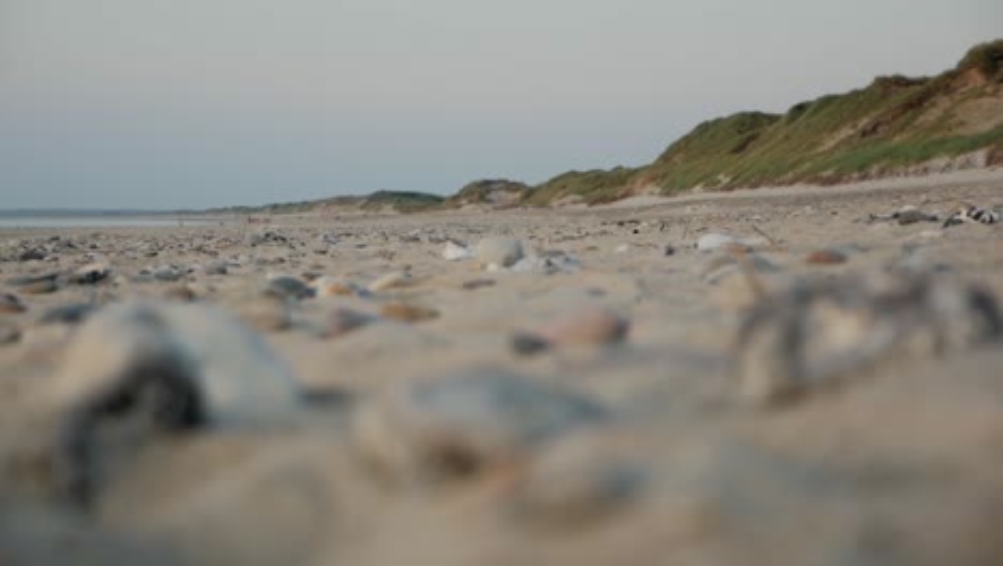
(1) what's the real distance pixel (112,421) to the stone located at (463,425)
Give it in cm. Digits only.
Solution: 8.0
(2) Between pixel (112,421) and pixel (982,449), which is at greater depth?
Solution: pixel (112,421)
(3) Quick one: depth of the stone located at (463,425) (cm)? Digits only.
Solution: 22.0
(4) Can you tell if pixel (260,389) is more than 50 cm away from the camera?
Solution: No
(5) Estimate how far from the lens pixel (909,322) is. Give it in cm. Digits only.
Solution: 25.6
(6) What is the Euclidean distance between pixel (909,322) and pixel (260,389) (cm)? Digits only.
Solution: 14.3
